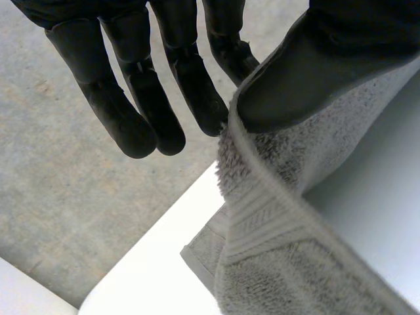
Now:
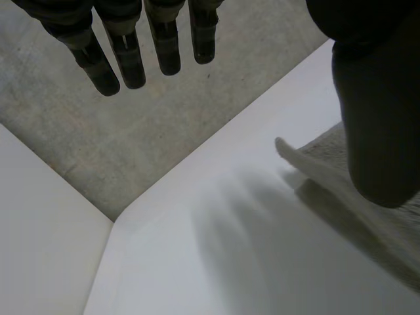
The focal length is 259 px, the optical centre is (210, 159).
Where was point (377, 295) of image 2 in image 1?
out of view
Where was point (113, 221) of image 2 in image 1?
[77, 308]
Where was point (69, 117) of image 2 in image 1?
[36, 219]
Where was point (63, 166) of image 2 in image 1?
[28, 264]
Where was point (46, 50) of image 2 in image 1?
[16, 169]
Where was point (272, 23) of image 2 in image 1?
[197, 128]
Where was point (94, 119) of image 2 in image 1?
[58, 218]
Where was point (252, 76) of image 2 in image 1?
[188, 167]
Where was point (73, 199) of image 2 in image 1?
[39, 295]
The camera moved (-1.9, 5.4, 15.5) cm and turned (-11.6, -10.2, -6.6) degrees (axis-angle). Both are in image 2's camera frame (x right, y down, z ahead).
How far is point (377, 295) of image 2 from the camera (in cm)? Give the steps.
Same point in image 1: out of view, so can't triangulate
Depth ≈ 13.1 cm
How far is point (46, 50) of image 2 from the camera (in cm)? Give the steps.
Same point in image 1: (16, 169)
Lens distortion: small
Corrected for the turn = (16, 169) rotated by (11.6, 10.2, 6.6) degrees = (80, 100)
Shift in y = 100 − 50 = 50 px
Pixels from centre = 100 − 159 = -59 px
Depth = (focal length × move down − pixels from centre × move ahead) / shift = (259 × 5.4 − (-59) × 15.5) / 50 = (1398.6 − (-914.5)) / 50 = 2313.1 / 50 = 46.3 cm
